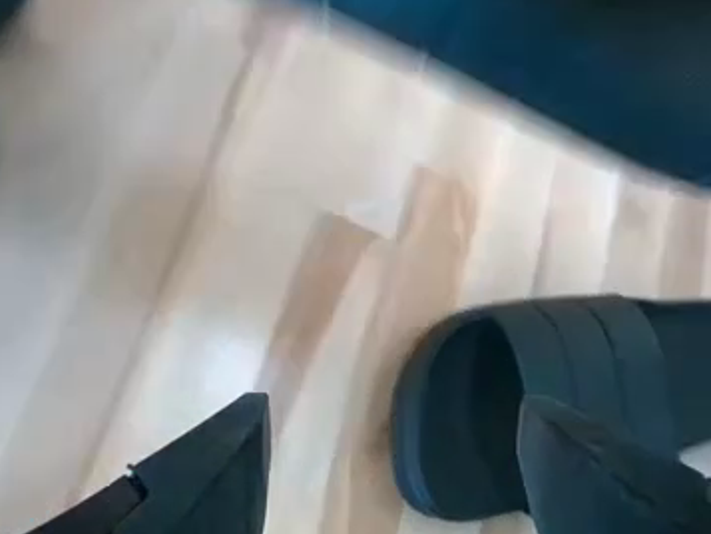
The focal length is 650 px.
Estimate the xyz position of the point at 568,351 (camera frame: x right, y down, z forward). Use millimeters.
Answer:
(105, 42, 319)

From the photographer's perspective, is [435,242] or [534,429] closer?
[534,429]

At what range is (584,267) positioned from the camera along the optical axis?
404 mm

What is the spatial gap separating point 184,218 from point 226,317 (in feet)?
0.173

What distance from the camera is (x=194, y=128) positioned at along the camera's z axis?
0.331 meters

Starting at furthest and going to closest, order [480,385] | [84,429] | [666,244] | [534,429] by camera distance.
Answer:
[666,244]
[480,385]
[84,429]
[534,429]

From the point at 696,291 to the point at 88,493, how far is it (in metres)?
0.394

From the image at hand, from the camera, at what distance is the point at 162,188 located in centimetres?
31.4

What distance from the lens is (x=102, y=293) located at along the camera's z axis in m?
0.286

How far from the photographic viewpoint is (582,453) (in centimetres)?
8.4

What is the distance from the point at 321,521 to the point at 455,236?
171 mm

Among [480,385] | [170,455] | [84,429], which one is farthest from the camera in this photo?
[480,385]

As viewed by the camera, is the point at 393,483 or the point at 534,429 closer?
the point at 534,429

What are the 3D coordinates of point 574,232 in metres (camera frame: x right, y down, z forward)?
(0.137, -0.021, 0.411)

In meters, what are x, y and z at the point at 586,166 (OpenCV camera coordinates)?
(0.152, -0.066, 0.433)

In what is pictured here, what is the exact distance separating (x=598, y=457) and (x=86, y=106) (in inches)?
11.84

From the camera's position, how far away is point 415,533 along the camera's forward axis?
31.2cm

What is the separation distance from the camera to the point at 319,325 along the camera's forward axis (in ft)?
1.057

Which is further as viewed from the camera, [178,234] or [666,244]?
[666,244]

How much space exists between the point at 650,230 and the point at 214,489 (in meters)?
0.430

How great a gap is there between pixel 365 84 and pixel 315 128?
4.4 cm

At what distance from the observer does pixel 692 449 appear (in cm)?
36.5

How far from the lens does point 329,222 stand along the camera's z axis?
341mm
